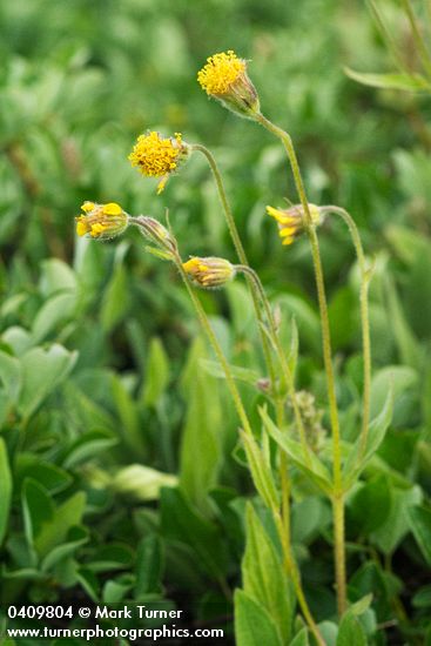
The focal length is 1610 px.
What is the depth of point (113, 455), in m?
0.651
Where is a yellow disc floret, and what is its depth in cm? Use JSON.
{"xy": [159, 155], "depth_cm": 46.6}
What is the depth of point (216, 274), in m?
0.481
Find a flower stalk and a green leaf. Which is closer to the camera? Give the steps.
Flower stalk: at (329, 367), depth ≈ 49.6 cm
Green leaf: at (201, 439), depth ≈ 59.5 cm
Compare the depths: 49.6 < 59.5
Closer to the camera: flower stalk
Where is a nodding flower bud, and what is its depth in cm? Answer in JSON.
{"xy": [230, 83], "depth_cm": 47.1}
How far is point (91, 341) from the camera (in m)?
0.680
